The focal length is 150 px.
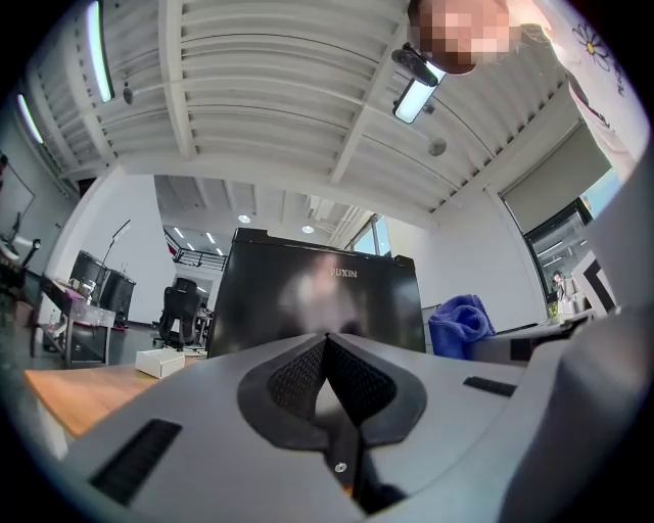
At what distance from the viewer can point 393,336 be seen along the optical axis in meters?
0.264

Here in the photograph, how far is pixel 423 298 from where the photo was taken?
2430 mm

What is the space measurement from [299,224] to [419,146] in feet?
16.247

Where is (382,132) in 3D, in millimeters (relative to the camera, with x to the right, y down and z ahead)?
(630, -1387, 1370)

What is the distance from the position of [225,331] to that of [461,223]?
113.18 inches

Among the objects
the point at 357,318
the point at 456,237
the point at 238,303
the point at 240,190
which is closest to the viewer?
the point at 238,303

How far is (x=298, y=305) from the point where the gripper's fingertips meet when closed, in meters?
0.140

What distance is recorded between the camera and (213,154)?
59.73 inches

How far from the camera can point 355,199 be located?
199.0 cm

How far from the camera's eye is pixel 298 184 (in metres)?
1.783

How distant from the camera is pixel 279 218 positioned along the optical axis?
530.9cm

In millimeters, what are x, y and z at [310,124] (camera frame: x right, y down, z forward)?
(-160, -1407, 1321)

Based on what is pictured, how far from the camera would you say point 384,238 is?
14.491ft

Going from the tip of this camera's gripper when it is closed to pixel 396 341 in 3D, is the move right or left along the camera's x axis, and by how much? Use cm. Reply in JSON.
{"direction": "right", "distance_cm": 13.0}

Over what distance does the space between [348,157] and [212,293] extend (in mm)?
6043

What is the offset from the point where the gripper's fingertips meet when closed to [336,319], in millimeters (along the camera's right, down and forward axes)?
(11, 48, 136)

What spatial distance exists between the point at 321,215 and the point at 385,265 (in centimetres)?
575.3

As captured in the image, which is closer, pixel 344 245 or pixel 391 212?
pixel 391 212

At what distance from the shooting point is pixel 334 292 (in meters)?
0.263

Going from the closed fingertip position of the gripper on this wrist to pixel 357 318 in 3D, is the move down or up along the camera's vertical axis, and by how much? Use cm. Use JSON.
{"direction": "down", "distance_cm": 5.2}

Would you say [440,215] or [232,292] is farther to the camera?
[440,215]

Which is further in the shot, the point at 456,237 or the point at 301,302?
the point at 456,237

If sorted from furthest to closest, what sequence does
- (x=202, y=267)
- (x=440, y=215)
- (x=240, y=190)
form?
(x=202, y=267), (x=240, y=190), (x=440, y=215)

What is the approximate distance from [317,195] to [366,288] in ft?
6.231

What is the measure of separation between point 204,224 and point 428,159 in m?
6.357

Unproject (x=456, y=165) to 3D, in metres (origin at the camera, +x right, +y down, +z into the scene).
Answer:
(1.806, -1.273, 1.567)

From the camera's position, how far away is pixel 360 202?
203.8 cm
